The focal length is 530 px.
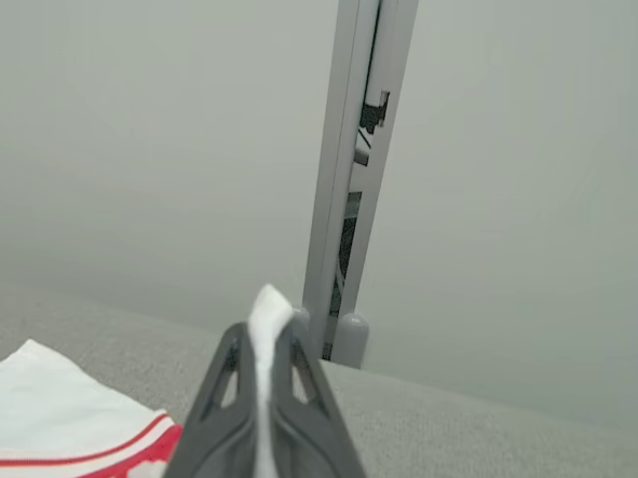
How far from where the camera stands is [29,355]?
1.053 feet

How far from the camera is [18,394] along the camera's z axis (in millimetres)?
278

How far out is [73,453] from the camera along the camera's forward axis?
0.799 ft

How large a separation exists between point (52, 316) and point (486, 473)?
309 millimetres

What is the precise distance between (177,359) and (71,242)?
1.230ft

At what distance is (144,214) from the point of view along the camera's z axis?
23.94 inches

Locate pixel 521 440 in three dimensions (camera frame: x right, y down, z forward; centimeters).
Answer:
(12.8, 12.9, 35.7)

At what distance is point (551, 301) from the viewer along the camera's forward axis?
57.7 cm

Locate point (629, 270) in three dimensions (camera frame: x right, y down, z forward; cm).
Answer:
(29.2, 3.0, 54.2)

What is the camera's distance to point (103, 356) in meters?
0.341

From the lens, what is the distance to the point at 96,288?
2.209 feet

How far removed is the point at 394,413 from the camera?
0.354 meters

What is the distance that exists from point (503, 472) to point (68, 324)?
0.991 ft

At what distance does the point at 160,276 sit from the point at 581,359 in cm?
48.6

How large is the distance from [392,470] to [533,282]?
32.5 cm

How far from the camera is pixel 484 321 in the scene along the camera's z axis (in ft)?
1.973

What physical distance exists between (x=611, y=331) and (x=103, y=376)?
50.6 cm

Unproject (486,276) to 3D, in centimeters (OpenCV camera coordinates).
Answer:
(16.7, 3.9, 56.6)
